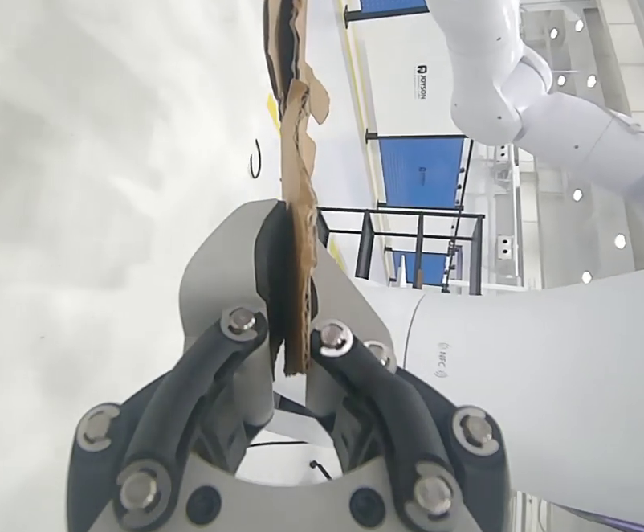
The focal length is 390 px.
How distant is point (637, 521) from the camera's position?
1.112ft

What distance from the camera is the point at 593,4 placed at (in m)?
4.80

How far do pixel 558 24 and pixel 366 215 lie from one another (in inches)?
194.47

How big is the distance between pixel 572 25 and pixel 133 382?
674.3 centimetres

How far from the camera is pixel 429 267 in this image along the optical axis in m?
3.97

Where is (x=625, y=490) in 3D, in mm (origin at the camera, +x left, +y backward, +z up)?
(-254, -335, -188)

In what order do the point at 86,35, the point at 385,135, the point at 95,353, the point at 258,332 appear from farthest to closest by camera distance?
the point at 385,135, the point at 95,353, the point at 86,35, the point at 258,332

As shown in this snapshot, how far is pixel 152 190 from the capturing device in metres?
0.29

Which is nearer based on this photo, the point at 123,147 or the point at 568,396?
the point at 123,147

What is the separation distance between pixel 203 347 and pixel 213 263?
28 millimetres

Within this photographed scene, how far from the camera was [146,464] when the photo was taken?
0.201 feet

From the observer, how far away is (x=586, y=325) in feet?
1.28

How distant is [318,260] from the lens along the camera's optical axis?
0.12 m

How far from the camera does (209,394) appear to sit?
7.7 cm

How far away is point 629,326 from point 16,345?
1.566 ft

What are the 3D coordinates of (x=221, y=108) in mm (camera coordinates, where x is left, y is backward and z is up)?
(103, -376, 161)

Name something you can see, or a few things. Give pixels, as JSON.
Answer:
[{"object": "carton", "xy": [289, 44]}]

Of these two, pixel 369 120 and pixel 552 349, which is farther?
pixel 369 120
